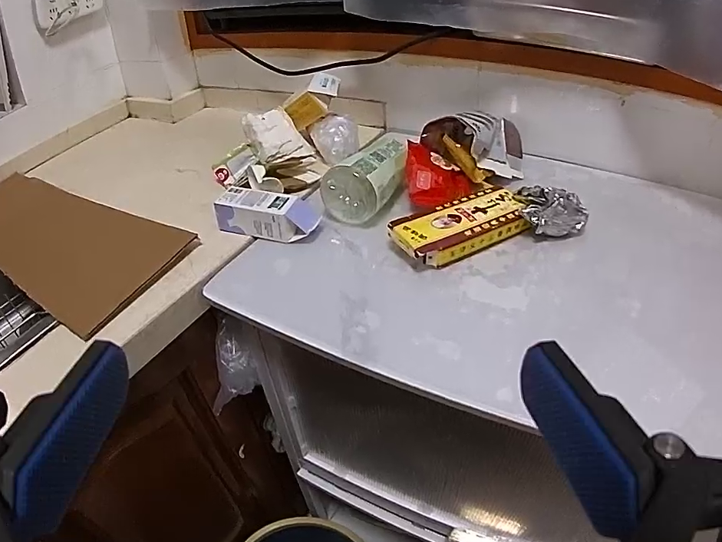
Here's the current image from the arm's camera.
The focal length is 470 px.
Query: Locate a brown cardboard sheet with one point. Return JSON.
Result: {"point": [74, 243]}
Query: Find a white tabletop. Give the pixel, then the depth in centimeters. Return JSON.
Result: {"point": [591, 316], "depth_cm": 34.0}
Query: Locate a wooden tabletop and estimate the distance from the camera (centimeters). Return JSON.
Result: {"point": null, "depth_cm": null}
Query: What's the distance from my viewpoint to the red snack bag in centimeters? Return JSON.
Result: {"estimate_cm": 50.9}
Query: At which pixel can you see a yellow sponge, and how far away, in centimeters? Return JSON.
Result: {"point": null, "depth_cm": null}
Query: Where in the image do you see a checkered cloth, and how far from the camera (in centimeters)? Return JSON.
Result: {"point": null, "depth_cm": null}
